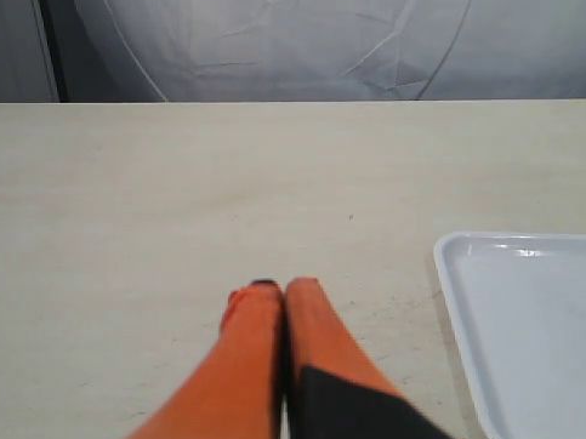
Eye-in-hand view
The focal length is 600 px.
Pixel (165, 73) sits 74.9 cm from the camera.
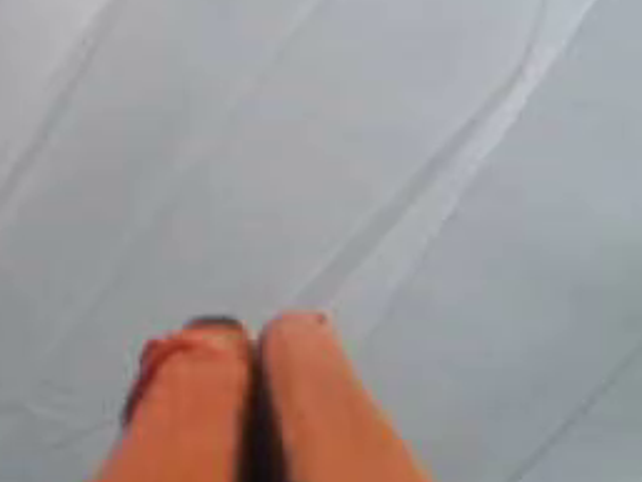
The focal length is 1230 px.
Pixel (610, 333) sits 77.8 cm from the camera.
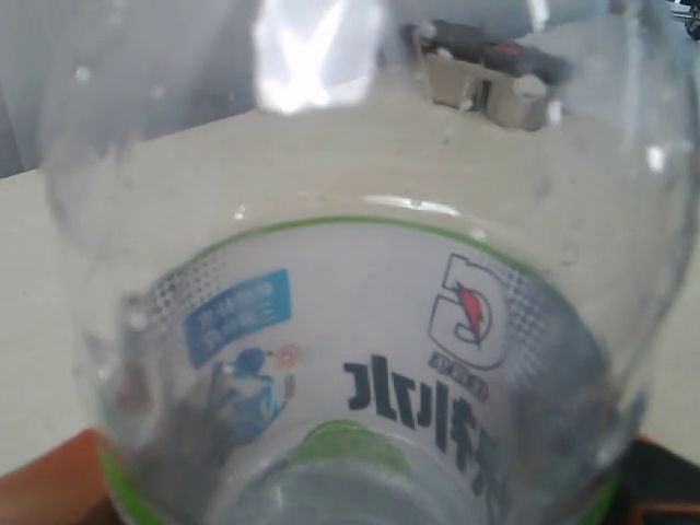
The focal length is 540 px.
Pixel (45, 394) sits 26.9 cm from the camera.
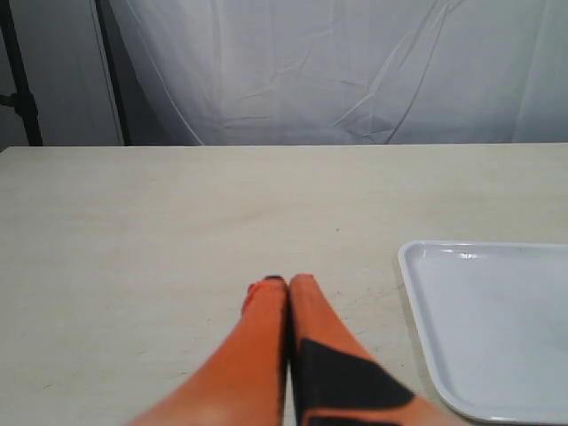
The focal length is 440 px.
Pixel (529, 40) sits 68.1 cm from the camera.
